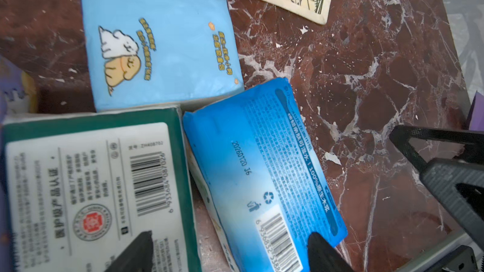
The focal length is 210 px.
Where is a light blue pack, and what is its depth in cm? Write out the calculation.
Position in the image: (155, 25)
Edges: (85, 34), (229, 14)
Span in pixels = √((229 - 85)² + (34 - 14)²) = 145 px
True span ≈ 9.9 cm
Depth = focal length × true span / span in pixels = 210 × 9.9 / 145 = 14.3 cm
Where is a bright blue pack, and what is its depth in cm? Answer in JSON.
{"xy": [257, 167], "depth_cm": 13.5}
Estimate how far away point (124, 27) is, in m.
0.127
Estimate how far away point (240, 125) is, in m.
0.135
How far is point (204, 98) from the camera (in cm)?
14.3
